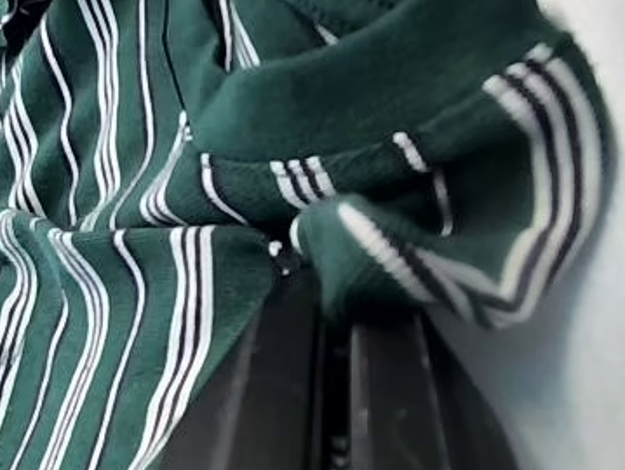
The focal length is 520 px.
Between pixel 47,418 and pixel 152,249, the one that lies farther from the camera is pixel 47,418.
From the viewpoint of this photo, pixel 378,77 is 9.2 centimeters away.
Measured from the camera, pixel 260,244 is 10.9 centimeters away.
